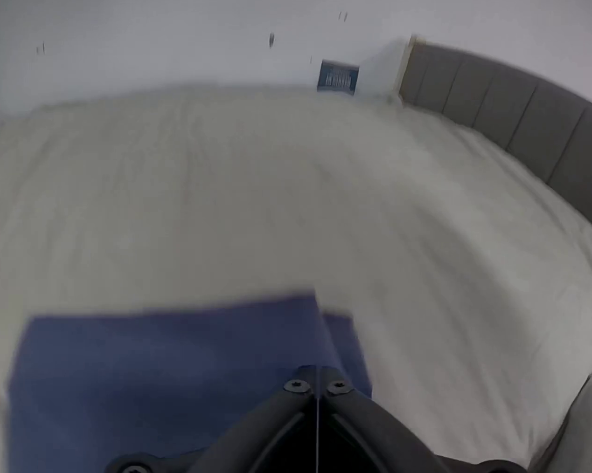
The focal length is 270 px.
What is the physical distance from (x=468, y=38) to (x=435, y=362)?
158.0 cm

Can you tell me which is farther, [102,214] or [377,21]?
[377,21]

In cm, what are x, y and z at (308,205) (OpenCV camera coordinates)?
(1.3, -3.4, 29.6)

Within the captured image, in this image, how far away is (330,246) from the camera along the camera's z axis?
0.252 m

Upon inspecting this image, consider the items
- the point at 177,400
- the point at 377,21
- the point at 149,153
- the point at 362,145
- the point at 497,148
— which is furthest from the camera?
the point at 377,21

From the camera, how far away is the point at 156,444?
108 millimetres

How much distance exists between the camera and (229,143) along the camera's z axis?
387mm

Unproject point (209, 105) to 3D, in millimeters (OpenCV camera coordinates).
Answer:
(-208, -308, 560)

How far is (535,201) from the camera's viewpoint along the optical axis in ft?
1.368

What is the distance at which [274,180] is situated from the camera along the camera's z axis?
32.4 cm

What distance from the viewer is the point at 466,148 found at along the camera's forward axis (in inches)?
22.12

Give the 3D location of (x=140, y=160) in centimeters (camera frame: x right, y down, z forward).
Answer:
(-21.9, -10.8, 32.6)

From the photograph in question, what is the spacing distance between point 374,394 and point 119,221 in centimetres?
27.5

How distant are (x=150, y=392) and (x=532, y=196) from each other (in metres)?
0.710

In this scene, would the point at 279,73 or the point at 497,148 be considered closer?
the point at 497,148

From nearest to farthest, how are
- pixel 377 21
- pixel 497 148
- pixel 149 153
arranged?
1. pixel 149 153
2. pixel 497 148
3. pixel 377 21

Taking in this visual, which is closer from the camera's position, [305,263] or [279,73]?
[305,263]

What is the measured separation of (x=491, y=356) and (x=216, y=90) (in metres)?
0.888

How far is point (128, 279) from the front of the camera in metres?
0.190

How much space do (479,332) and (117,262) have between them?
33.5 centimetres

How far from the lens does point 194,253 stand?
0.730ft

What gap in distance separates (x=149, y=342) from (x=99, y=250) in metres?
0.113

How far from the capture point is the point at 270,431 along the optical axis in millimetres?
61
